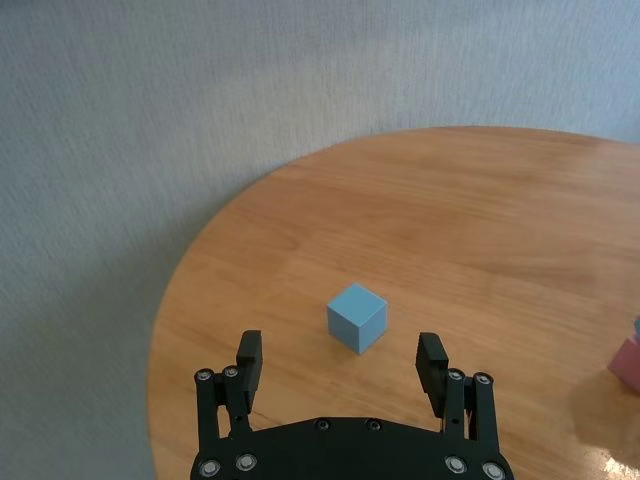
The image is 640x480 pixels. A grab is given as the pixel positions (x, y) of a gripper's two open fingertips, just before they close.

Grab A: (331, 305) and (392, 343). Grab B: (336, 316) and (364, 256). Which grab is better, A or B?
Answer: A

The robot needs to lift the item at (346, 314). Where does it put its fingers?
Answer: [[321, 298], [394, 362]]

